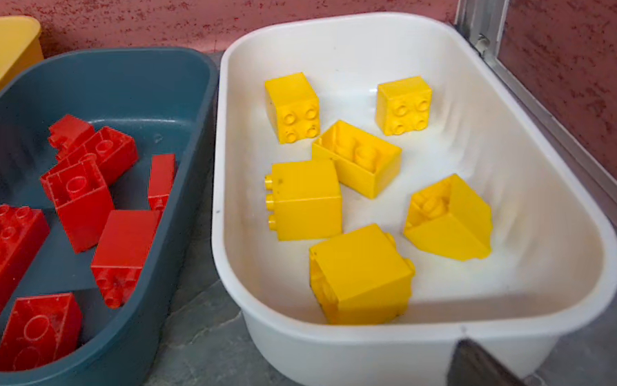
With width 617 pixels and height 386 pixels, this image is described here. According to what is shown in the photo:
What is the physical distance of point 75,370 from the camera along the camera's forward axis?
0.173m

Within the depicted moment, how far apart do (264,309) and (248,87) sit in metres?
0.202

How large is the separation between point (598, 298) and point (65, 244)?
0.900 ft

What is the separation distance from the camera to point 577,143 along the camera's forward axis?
437 millimetres

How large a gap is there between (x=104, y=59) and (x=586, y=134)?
39.4cm

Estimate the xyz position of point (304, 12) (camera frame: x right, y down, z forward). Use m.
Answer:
(-0.006, -0.181, 0.491)

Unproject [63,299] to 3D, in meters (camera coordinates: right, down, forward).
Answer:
(-0.130, 0.053, 0.238)

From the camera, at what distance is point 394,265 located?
0.246 meters

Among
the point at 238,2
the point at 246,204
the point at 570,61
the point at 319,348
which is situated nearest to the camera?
the point at 319,348

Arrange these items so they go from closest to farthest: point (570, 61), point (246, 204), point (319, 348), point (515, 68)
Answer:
point (319, 348)
point (246, 204)
point (570, 61)
point (515, 68)

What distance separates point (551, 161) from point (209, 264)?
0.184m

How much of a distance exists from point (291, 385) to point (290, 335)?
2.60 inches

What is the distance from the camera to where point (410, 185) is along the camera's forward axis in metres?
0.329

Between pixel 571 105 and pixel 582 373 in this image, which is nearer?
pixel 582 373

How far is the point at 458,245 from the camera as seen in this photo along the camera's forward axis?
0.281 m

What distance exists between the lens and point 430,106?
0.372 meters

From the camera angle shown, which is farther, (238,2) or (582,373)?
(238,2)

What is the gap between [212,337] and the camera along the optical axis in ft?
0.840

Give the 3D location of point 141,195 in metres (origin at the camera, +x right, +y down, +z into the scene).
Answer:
(-0.118, 0.003, 0.318)

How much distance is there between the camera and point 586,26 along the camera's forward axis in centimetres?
40.2

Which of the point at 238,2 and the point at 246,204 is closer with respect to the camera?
the point at 246,204

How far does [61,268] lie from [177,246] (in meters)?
0.089

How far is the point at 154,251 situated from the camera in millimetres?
206
